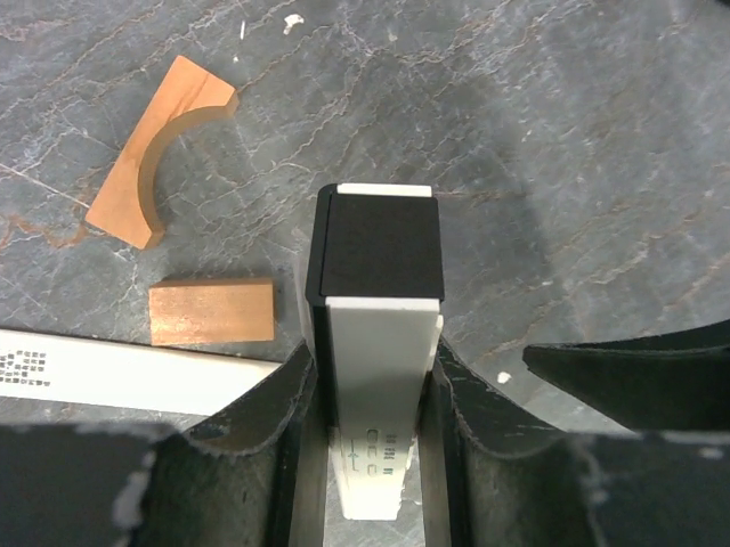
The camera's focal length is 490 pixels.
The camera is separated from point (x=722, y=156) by 10.6 inches.
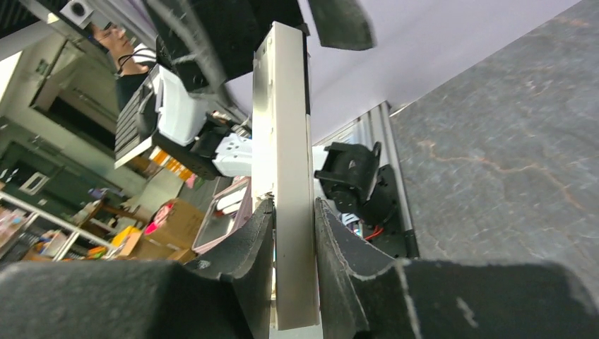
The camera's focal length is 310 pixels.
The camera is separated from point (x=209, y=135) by 20.5 inches.
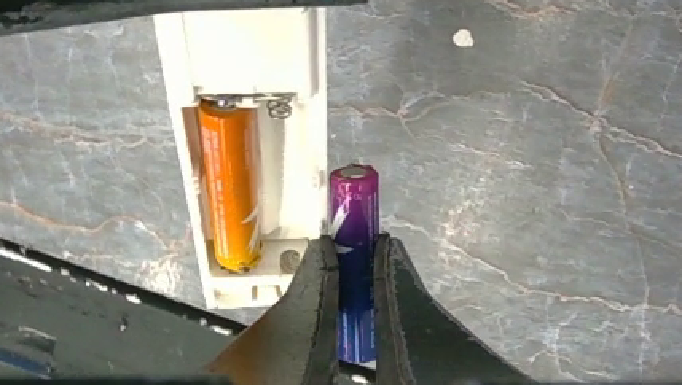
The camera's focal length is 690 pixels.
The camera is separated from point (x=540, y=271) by 10.7 inches.
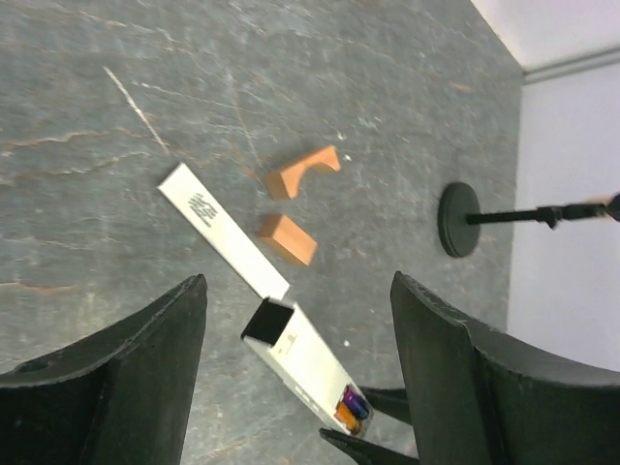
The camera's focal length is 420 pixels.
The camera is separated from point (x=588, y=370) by 2.8 inches.
